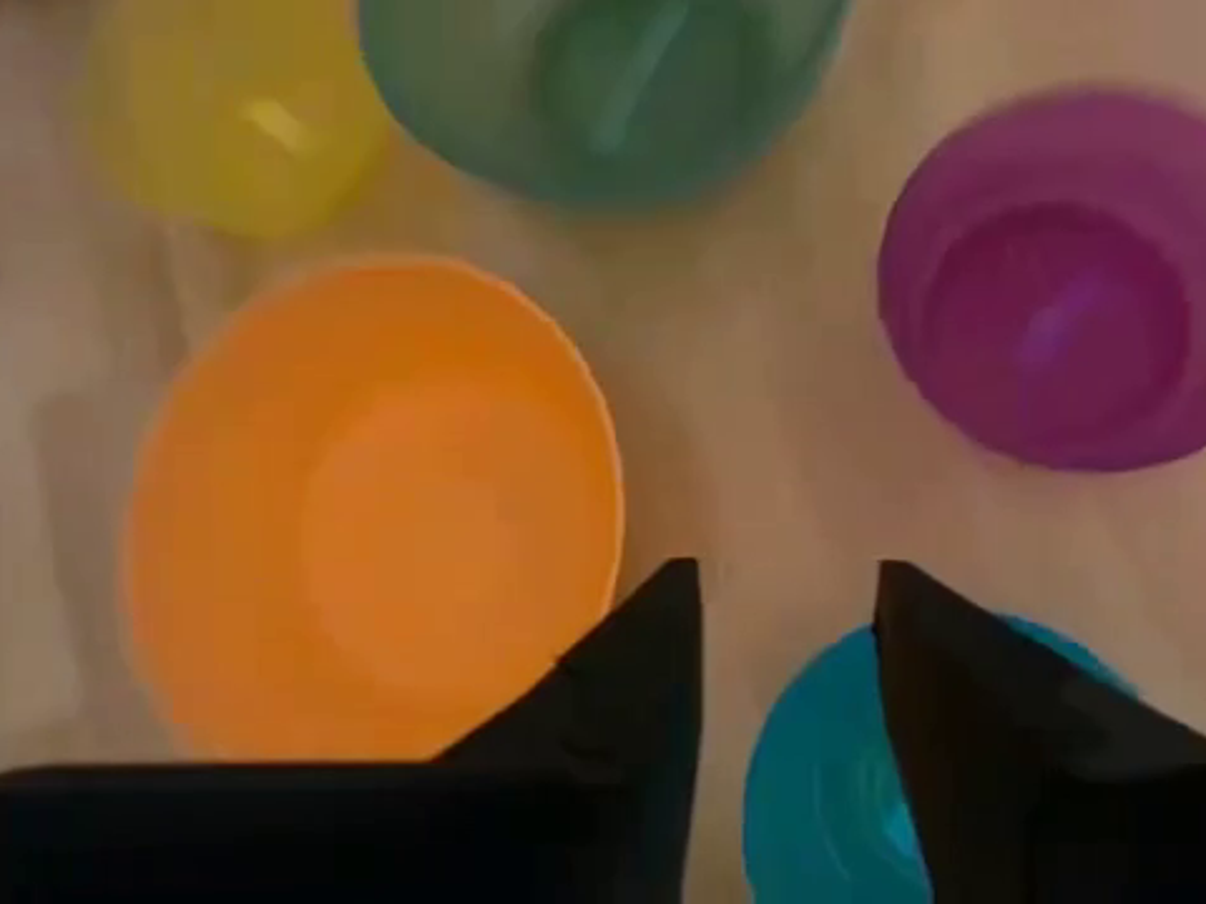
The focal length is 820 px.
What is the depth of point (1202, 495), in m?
0.266
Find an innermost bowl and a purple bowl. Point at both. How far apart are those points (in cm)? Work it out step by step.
Innermost bowl: at (1056, 327), depth ≈ 28.2 cm
Purple bowl: at (1094, 252), depth ≈ 28.4 cm
Offset across the image ≈ 3.0 cm
Depth offset = 28.4 - 28.2 = 0.2 cm
Total distance = sqrt(offset across the image^2 + depth offset^2) = sqrt(3.0^2 + 0.2^2) = 3.0 cm
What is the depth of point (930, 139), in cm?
30.5
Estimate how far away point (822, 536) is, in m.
0.289
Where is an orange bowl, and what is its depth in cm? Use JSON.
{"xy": [375, 518], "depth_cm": 32.2}
